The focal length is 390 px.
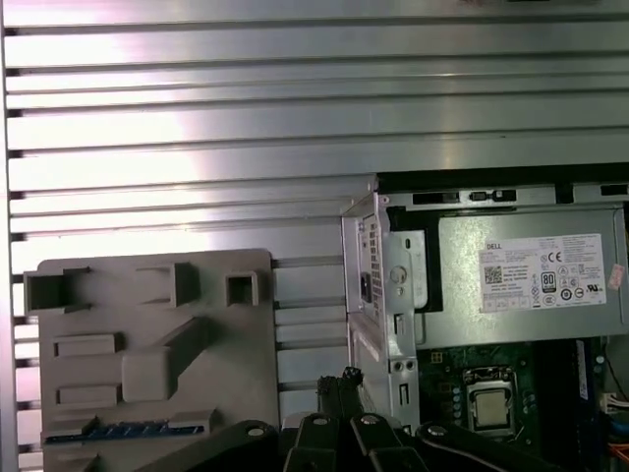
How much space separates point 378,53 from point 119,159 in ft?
0.909

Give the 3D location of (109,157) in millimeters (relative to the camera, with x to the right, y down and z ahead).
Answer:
(-197, -81, 375)

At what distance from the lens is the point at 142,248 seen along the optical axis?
37.2cm

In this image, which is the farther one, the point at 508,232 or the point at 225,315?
the point at 225,315

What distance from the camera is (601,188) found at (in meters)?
0.224

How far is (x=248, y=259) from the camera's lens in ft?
1.220

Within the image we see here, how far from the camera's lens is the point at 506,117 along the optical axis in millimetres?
395

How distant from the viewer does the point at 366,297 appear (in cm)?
33.8

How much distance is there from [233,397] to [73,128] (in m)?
0.302

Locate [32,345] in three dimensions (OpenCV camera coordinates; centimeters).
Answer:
(-26.7, 9.9, 36.6)

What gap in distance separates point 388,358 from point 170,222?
0.841ft

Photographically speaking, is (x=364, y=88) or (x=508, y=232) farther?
(x=364, y=88)

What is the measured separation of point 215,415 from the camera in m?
0.365

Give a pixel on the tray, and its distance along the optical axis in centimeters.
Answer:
(226, 393), 36.6 centimeters

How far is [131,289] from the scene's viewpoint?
0.364 meters

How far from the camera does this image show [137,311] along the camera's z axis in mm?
364

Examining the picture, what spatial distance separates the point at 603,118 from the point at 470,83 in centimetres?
14.6
